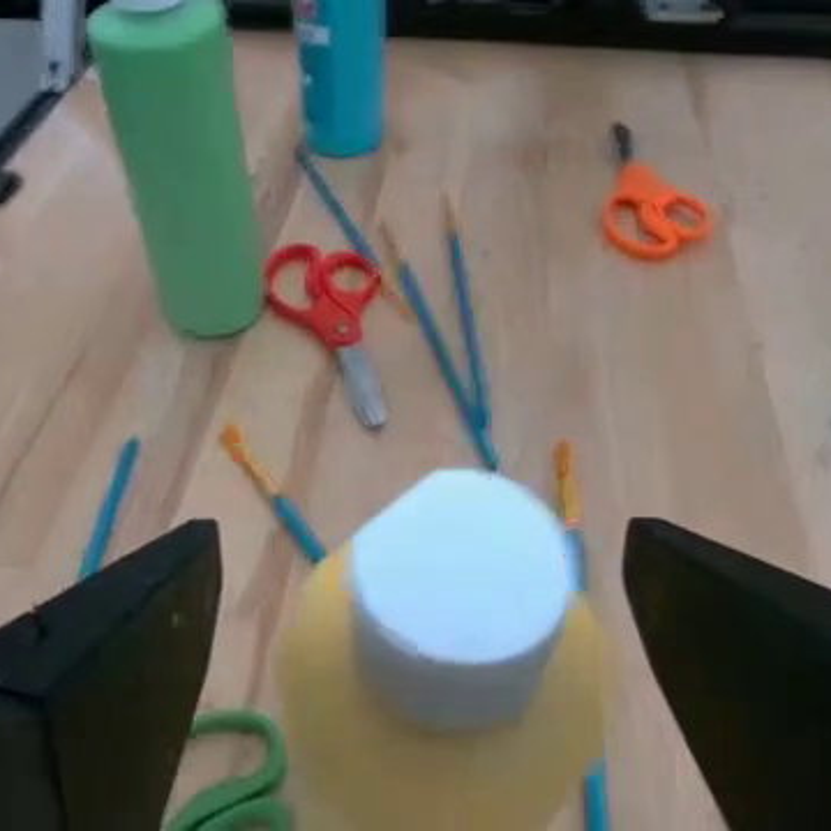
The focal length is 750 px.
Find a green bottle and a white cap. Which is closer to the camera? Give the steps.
Green bottle: at (155, 38), depth: about 24.9 cm
White cap: at (460, 566), depth: about 8.8 cm
Compare the depths: 8.8 < 24.9
Closer: white cap
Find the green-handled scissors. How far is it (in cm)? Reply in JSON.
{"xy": [238, 792], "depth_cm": 21.8}
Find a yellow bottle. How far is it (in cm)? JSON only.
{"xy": [439, 668], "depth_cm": 8.3}
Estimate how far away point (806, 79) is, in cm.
50.0
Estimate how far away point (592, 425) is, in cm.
31.1
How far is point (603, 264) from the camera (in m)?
0.38
